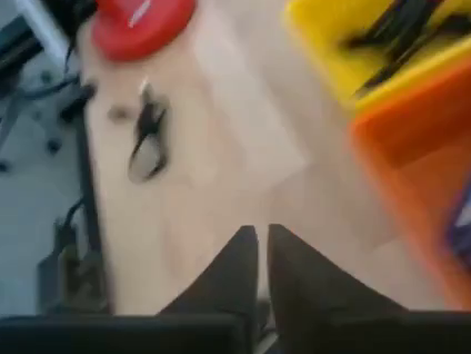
If the orange bin near (420, 137) had to be moved to sit on the centre marker, should it go right or left?
A) left B) right
Answer:
A
Which way, right or left, is the wrong direction to pan the camera to centre the orange bin near (420, 137)?
A) left B) right
Answer:
A
